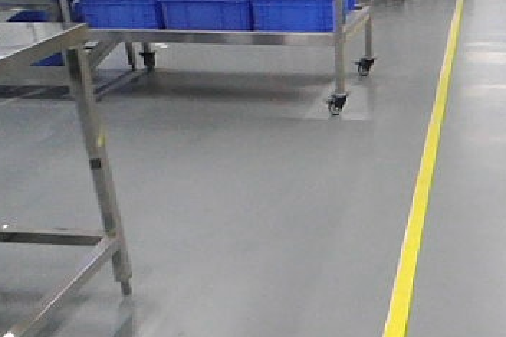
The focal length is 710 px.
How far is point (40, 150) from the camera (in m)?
3.281
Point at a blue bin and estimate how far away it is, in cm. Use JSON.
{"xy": [199, 6], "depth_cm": 361.7}
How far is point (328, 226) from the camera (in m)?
2.495
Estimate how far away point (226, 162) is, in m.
3.074
